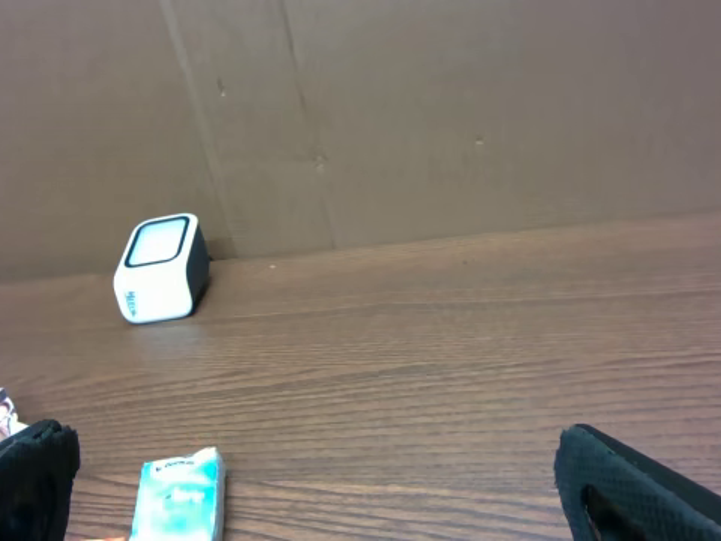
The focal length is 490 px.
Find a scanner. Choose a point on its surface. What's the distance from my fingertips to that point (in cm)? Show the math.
Where the fingertips would meet: at (325, 447), depth ≈ 9.5 cm
Scanner: at (161, 268), depth ≈ 54.6 cm
Ahead = object depth - fingertip depth = 54.6 - 9.5 = 45.1 cm
Right of the fingertips ≈ -18.4 cm
Down from the fingertips ≈ -3.5 cm
Straight-line distance = sqrt(ahead^2 + right^2 + down^2) = sqrt(45.1^2 + (-18.4)^2 + (-3.5)^2) = 48.8 cm
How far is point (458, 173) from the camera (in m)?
0.572
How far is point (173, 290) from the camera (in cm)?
54.8
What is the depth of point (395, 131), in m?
0.566
